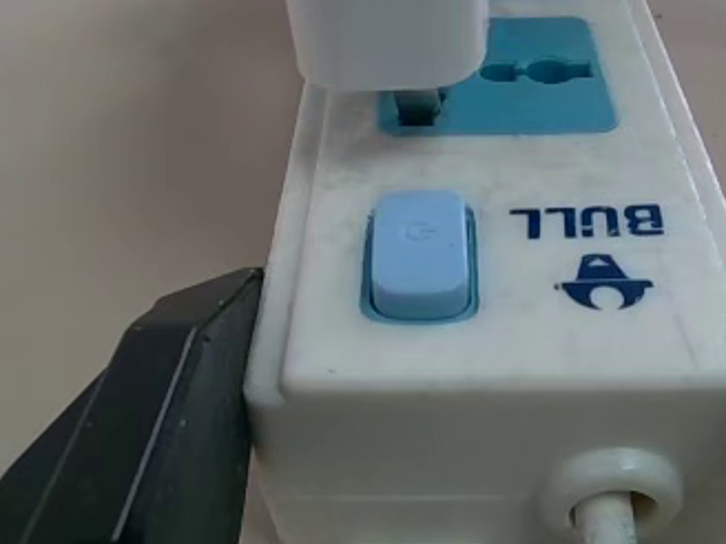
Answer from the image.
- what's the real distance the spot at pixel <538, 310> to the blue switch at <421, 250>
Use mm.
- 15 millimeters
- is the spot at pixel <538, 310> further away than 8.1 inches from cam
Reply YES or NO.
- NO
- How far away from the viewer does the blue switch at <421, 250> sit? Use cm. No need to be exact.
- 10 centimeters
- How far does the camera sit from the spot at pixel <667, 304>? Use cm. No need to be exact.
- 9 centimeters
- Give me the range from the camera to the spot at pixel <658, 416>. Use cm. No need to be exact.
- 9 centimeters
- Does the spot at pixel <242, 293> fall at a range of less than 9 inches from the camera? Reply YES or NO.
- YES
